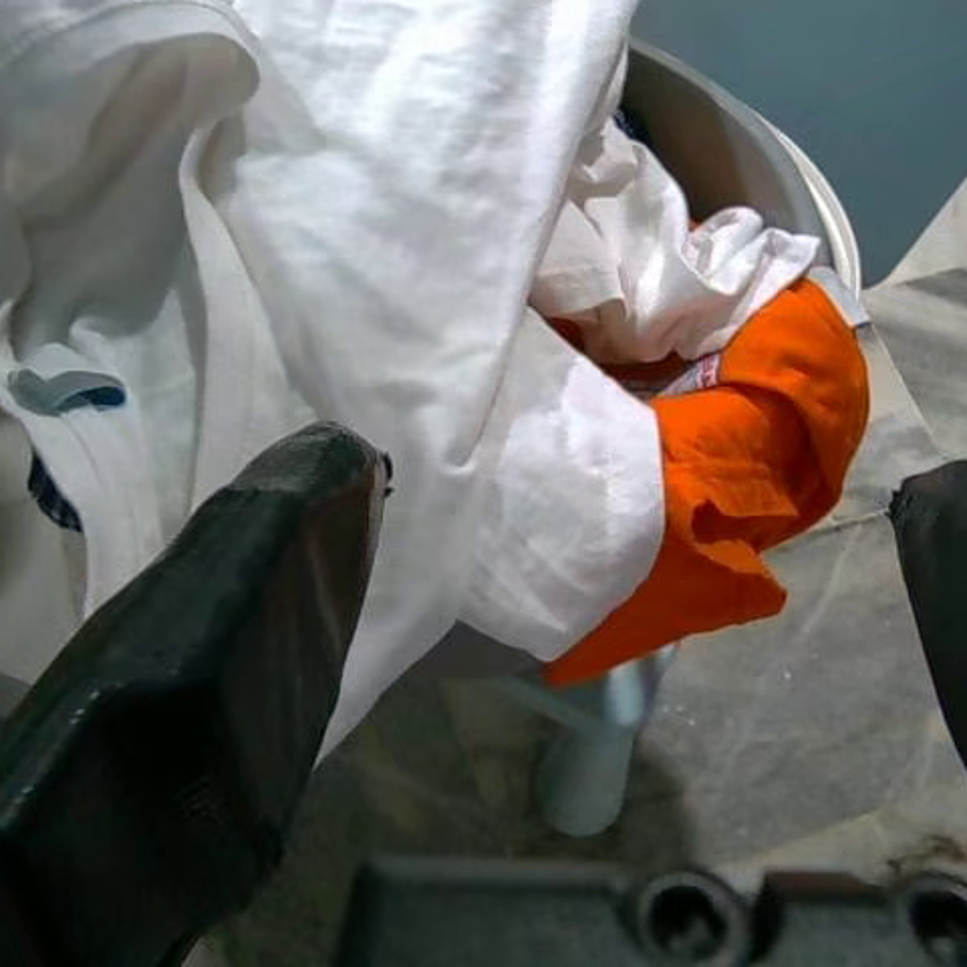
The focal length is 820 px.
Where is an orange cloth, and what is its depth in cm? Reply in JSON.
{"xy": [760, 448], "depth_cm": 29.7}
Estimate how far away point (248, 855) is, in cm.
6.8
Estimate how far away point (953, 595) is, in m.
0.087
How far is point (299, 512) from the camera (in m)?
0.076
